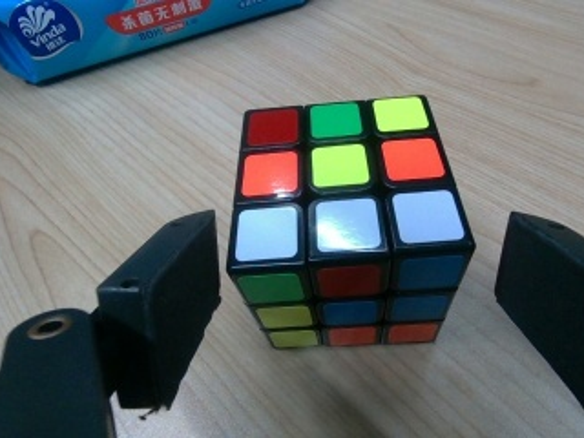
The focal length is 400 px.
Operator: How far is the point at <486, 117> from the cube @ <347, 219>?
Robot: 5.7 inches
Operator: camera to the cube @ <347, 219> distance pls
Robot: 3.1 inches
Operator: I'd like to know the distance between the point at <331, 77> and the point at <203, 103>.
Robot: 2.8 inches
